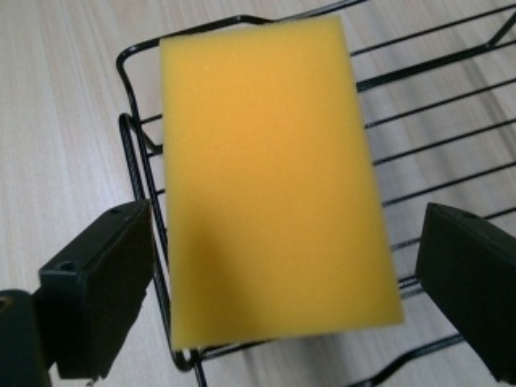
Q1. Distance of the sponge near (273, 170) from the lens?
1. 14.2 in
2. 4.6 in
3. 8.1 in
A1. 2. 4.6 in

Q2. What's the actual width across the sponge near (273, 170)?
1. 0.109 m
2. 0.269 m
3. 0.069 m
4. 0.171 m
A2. 3. 0.069 m

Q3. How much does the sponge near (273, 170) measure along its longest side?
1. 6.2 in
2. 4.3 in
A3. 2. 4.3 in

